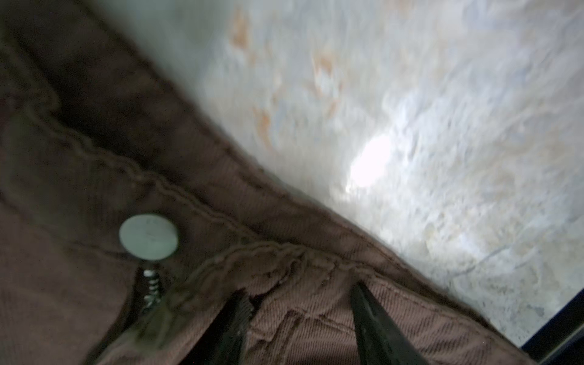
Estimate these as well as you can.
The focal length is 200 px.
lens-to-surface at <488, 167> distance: 0.09 meters
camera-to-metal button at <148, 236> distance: 0.08 meters
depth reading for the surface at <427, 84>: 0.07 meters
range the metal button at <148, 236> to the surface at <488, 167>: 0.14 meters
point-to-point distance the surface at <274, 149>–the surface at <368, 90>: 0.04 meters
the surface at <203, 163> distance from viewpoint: 0.08 meters
